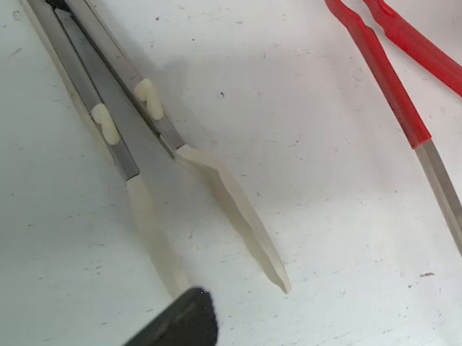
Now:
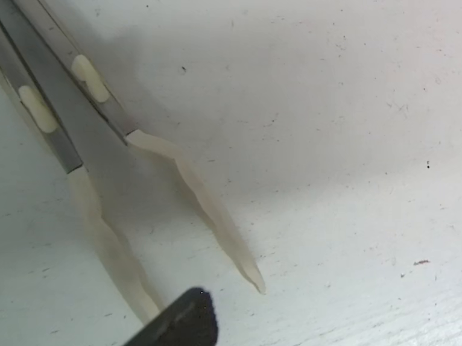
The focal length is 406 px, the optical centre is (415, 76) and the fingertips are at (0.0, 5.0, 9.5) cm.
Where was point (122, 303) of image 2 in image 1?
[166, 300]
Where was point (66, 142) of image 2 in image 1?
[126, 153]
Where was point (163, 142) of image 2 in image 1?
[208, 156]
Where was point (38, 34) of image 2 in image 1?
[105, 61]
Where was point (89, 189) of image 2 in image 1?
[145, 194]
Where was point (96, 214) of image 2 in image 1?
[149, 216]
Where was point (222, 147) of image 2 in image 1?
[253, 164]
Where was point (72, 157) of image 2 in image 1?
[131, 166]
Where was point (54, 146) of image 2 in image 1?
[116, 156]
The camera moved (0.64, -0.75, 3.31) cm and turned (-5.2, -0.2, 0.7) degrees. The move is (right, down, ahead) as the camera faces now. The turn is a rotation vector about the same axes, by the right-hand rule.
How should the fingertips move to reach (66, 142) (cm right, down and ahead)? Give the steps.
Same point in image 1: (126, 153)
Lens distortion: small
Corrected for the turn = (126, 153) rotated by (5.2, 0.2, -0.7) degrees = (133, 119)
Parallax in x = 133 - 66 = 67 px
Pixels from centre = 133 - 415 = -282 px
Depth = (focal length * move right - pixels from centre * move ahead) / parallax = (406 * 0.64 - (-282) * 3.31) / 67 = (259.84 - (-933.42)) / 67 = 1193.26 / 67 = 17.8 cm
Right of the camera: about -15.3 cm
Down from the camera: about 2.7 cm
Offset = (right, down, depth) - fingertips = (-15.3, 2.7, 17.8) - (0.0, 5.0, 9.5) = (-15.3, -2.3, 8.3) cm
If I closed now, would that point be between the fingertips? no
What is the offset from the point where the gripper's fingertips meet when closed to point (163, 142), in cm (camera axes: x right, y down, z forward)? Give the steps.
Same point in image 1: (208, 156)
Lens distortion: small
Corrected for the turn = (208, 156) rotated by (5.2, 0.2, -0.7) degrees = (213, 121)
Parallax in x = 213 - 163 = 50 px
Pixels from centre = 213 - 415 = -202 px
Depth = (focal length * move right - pixels from centre * move ahead) / parallax = (406 * 0.64 - (-202) * 3.31) / 50 = (259.84 - (-668.62)) / 50 = 928.46 / 50 = 18.6 cm
Right of the camera: about -11.6 cm
Down from the camera: about 2.8 cm
Offset = (right, down, depth) - fingertips = (-11.6, 2.8, 18.6) - (0.0, 5.0, 9.5) = (-11.6, -2.2, 9.1) cm
If I closed now, would that point be between the fingertips? no
